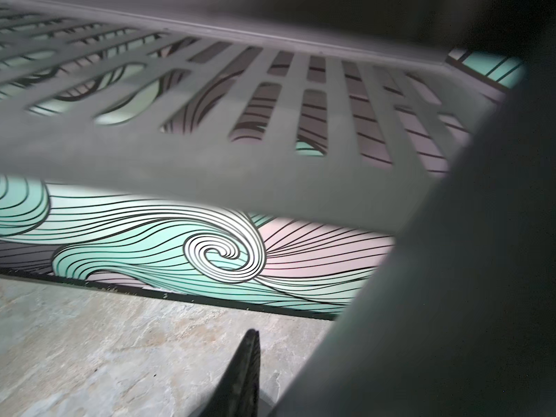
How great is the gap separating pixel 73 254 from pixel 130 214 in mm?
148

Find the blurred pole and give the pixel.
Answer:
(456, 289)

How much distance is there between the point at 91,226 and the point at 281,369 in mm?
367

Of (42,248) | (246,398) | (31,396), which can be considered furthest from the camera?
(42,248)

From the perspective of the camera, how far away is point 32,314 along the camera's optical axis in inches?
13.26

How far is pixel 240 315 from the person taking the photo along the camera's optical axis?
14.23 inches

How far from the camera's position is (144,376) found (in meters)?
0.298

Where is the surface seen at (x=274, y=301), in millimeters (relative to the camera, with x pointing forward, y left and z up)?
(380, 4, -140)

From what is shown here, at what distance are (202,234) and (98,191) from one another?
0.437 ft

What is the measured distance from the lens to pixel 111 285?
1.238 ft

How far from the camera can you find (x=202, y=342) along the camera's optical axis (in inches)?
12.99

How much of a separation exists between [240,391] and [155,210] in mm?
278

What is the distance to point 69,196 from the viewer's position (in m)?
0.312

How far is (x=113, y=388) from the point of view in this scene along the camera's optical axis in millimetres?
288

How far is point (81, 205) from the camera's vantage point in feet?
1.040

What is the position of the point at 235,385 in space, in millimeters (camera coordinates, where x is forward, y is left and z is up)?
(64, 11, -44)

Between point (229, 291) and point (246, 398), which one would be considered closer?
point (246, 398)

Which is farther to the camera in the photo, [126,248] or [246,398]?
[126,248]
